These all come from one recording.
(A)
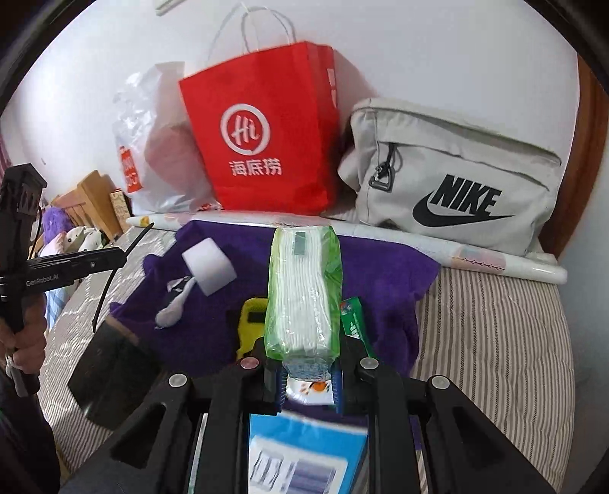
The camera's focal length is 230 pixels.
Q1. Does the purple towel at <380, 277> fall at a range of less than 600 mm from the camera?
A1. Yes

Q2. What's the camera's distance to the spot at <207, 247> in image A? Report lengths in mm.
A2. 305 mm

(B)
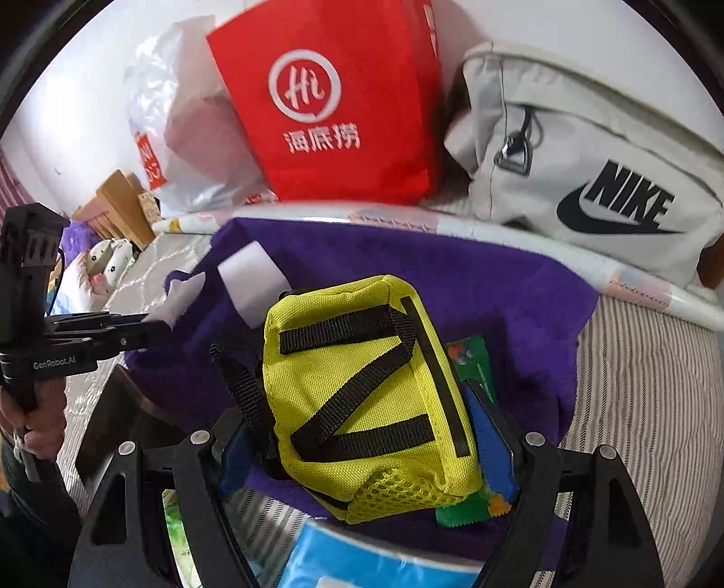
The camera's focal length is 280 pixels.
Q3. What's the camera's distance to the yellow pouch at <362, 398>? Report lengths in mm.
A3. 96 mm

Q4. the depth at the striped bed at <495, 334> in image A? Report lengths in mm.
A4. 195 mm

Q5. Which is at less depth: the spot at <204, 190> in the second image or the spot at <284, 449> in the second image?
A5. The spot at <284, 449> in the second image

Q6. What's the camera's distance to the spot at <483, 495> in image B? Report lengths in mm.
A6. 105 mm

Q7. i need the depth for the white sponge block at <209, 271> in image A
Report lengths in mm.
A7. 272 mm

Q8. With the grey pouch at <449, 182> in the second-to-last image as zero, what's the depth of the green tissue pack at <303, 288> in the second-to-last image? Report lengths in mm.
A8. -148 mm

